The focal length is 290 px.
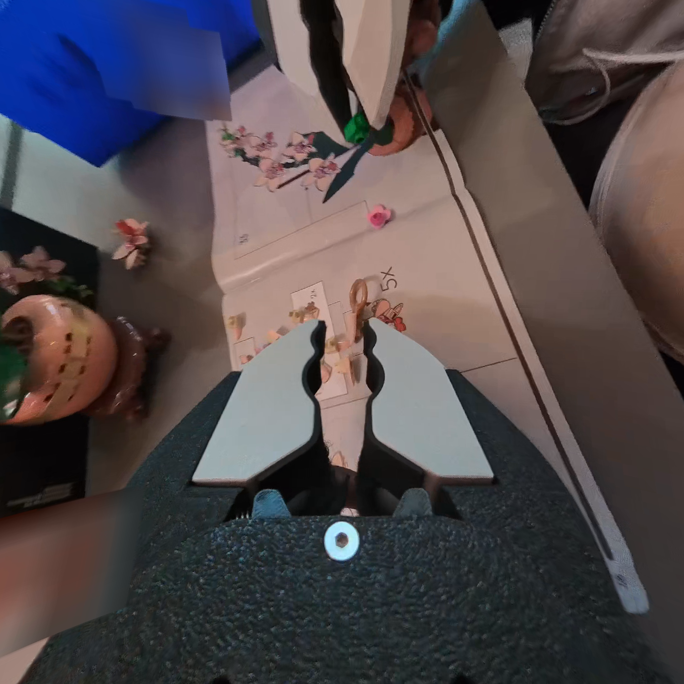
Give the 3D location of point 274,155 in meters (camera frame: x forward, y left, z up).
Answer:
(0.227, 0.053, 0.147)

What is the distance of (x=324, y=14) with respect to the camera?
123 mm

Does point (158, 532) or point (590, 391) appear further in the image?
point (590, 391)

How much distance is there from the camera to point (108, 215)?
0.982 ft

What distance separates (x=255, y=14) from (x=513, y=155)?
15.1 cm

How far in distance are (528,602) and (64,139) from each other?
43.2cm

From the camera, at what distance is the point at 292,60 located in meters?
0.13

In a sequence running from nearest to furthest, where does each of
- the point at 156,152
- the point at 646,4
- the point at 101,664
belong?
the point at 101,664 < the point at 646,4 < the point at 156,152

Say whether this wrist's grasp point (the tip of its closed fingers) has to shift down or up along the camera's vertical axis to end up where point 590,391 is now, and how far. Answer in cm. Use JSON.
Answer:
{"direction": "down", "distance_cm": 3.1}

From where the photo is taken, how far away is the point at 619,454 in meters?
0.12

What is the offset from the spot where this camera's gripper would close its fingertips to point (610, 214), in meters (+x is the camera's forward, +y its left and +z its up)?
(0.060, -0.191, 0.082)

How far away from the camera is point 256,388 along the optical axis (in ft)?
0.29

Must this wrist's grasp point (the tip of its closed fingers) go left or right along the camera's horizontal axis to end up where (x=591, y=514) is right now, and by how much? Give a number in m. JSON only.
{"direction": "right", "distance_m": 0.103}

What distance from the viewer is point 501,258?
0.15m

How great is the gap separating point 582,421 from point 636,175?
17.9cm

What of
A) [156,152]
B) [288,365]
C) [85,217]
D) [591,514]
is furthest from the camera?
[85,217]

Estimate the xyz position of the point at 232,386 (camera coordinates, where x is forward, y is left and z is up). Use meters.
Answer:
(0.089, 0.034, -0.014)

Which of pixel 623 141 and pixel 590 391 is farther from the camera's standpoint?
pixel 623 141

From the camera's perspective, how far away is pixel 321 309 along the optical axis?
184 millimetres

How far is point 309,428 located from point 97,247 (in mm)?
339

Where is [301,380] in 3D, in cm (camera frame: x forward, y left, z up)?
(9.0, 1.3, -1.2)

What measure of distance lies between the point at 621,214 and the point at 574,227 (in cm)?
9.7

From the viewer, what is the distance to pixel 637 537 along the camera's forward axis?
113 millimetres

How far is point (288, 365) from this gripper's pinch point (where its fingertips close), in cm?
5.3

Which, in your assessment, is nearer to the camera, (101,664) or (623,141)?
(101,664)

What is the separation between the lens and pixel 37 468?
0.686 feet

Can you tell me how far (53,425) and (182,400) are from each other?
10.9 cm
